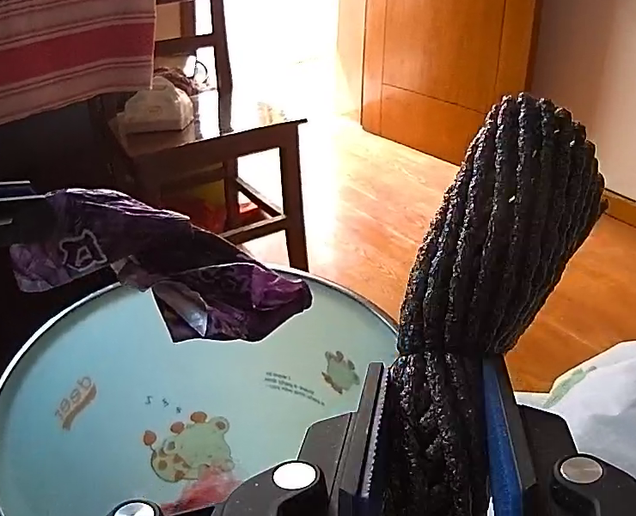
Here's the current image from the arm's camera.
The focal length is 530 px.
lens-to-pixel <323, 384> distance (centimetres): 34
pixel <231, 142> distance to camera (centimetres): 105
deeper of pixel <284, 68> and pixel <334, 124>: pixel <284, 68>
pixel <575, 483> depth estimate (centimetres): 7
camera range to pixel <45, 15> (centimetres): 69
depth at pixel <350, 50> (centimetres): 229
